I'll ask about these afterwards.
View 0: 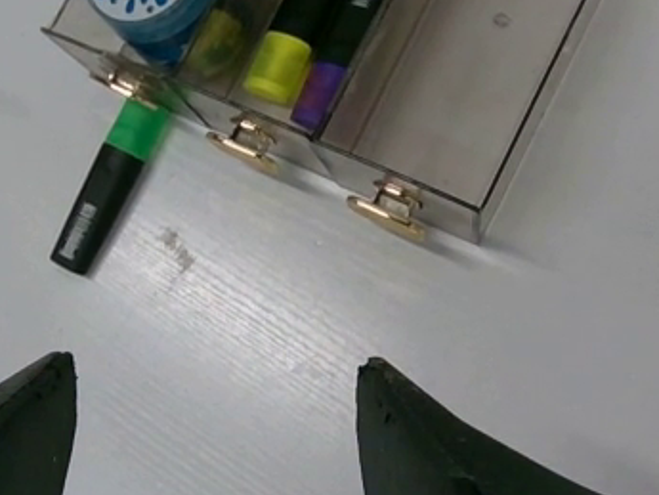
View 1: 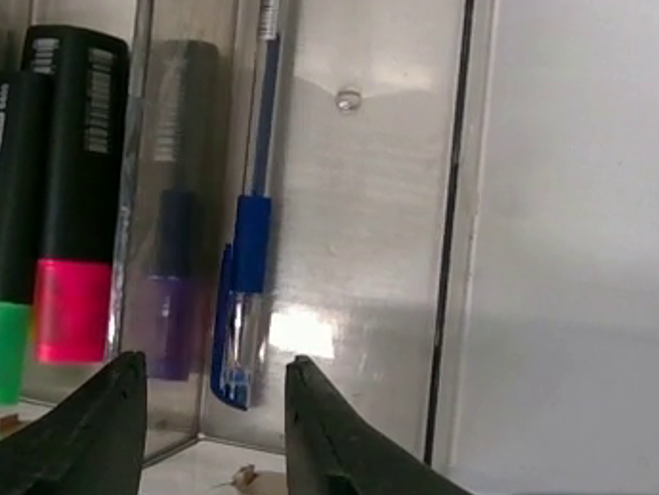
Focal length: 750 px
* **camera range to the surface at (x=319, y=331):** 231 mm
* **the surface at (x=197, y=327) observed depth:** 230 mm
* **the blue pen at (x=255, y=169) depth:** 238 mm
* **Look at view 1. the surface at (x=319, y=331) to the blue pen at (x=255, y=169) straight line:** 55 mm
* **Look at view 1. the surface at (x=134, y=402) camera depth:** 133 mm
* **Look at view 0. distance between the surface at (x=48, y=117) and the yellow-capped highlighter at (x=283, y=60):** 151 mm
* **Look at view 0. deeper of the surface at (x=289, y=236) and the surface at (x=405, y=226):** the surface at (x=289, y=236)
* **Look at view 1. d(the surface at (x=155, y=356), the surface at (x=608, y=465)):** 127 mm
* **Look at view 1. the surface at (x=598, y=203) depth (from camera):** 214 mm
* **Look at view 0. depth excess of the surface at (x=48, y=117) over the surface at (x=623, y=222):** 72 mm
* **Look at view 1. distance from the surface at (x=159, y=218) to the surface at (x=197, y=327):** 44 mm
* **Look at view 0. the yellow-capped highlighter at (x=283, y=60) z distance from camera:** 396 mm
